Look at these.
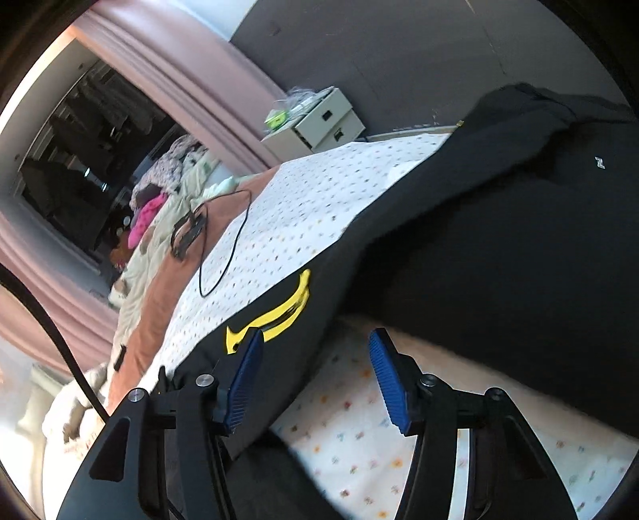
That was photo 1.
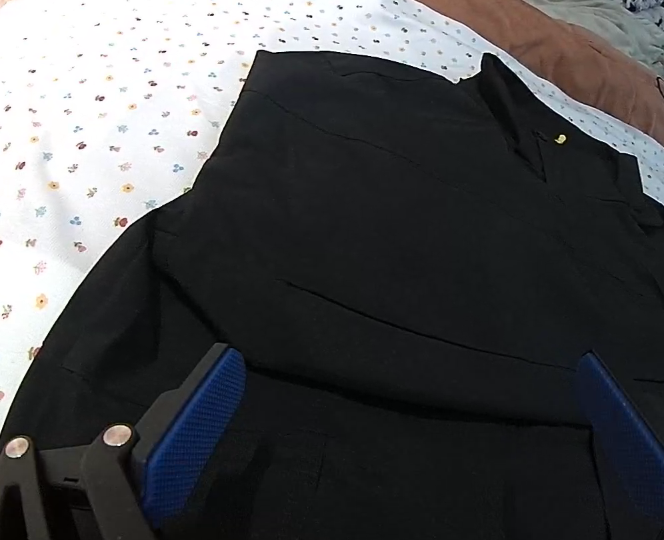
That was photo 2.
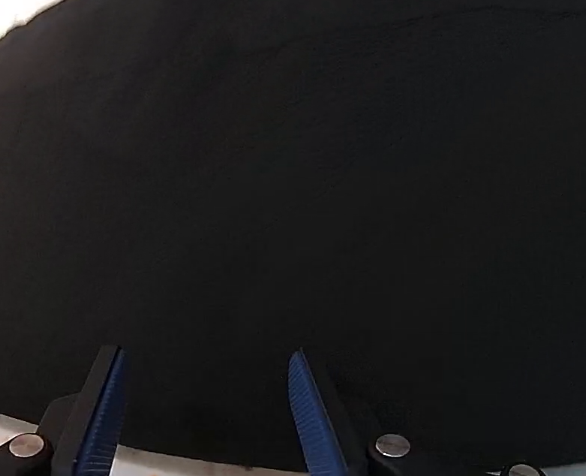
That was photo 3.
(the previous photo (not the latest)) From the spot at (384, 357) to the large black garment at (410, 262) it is 6 centimetres.
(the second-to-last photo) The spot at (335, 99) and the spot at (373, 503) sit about 25 centimetres from each other.
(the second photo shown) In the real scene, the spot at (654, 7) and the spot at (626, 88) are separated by 108 centimetres, point to point.
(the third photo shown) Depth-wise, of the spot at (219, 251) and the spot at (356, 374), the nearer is the spot at (356, 374).
